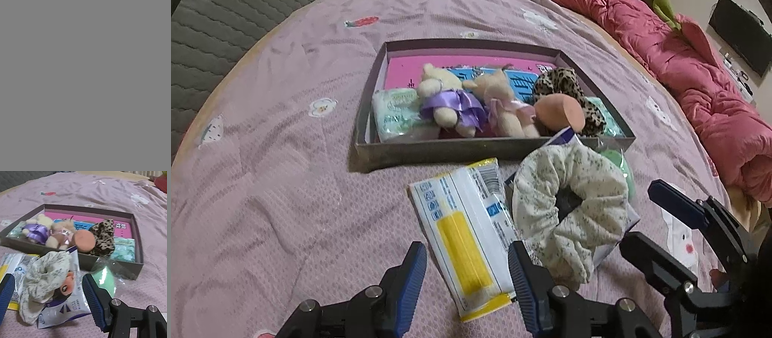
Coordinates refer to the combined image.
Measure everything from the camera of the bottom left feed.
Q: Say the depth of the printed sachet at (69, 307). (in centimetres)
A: 15.2 cm
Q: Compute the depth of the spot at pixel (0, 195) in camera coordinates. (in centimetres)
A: 57.6 cm
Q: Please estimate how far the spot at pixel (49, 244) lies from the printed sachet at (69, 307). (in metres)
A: 0.124 m
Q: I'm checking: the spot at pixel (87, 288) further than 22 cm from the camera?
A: No
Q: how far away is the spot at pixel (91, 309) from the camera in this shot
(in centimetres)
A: 9.6 cm
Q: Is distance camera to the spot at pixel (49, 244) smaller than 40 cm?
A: Yes
